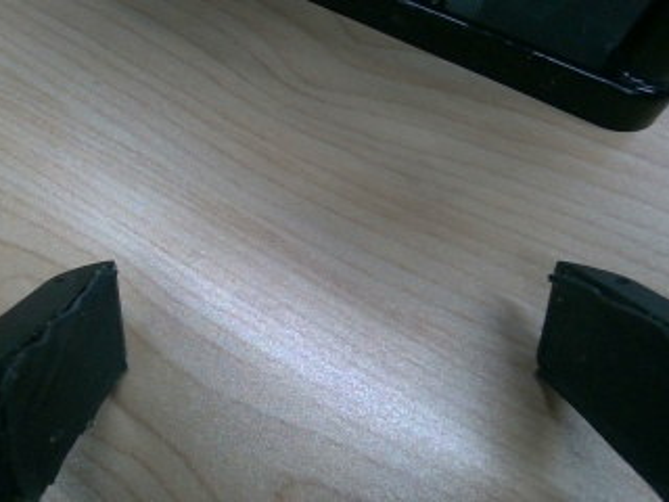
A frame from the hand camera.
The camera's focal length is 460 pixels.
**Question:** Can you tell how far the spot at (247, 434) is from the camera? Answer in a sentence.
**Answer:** Seen from the camera, the spot at (247, 434) lies at a depth of 9.0 cm.

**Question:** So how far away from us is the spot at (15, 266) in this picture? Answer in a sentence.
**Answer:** The camera sees the spot at (15, 266) at a depth of 10.1 cm.

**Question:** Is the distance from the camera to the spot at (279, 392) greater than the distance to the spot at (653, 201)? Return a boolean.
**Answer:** False

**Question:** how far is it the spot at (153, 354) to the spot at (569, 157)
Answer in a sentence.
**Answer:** The distance separating the spot at (153, 354) and the spot at (569, 157) is roughly 11.8 cm.

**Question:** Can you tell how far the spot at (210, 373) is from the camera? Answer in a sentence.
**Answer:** In camera coordinates, the spot at (210, 373) has a depth of 9.4 cm.

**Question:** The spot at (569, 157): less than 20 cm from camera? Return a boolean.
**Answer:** True

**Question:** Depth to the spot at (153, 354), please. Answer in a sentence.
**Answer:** Looking through the camera, the spot at (153, 354) is about 9.5 cm away.

